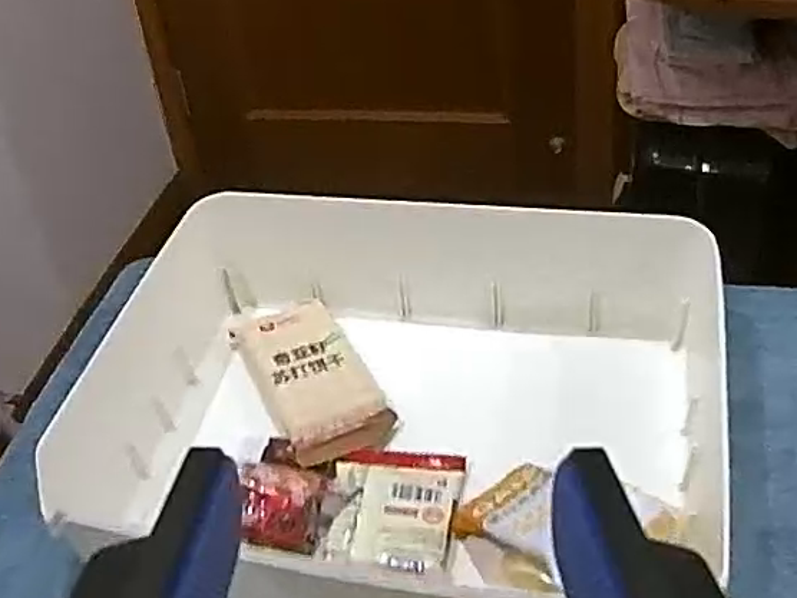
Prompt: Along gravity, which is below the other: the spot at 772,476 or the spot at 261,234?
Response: The spot at 772,476.

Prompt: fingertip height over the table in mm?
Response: 274 mm.

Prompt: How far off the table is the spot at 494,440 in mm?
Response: 0 mm.

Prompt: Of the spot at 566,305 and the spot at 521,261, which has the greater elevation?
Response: The spot at 521,261.

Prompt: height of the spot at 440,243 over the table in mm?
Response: 57 mm.

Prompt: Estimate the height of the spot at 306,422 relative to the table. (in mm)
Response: 16 mm.

